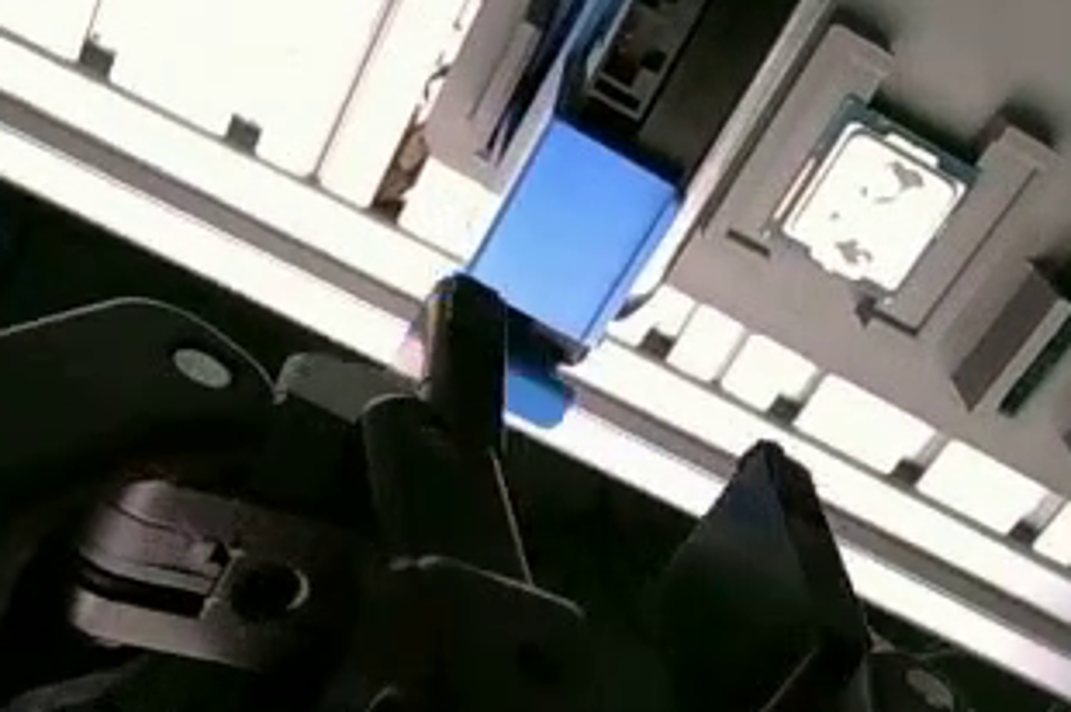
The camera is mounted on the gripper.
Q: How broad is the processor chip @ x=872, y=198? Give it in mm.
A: 34 millimeters
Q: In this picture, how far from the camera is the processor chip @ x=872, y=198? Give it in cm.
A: 32.2 centimeters
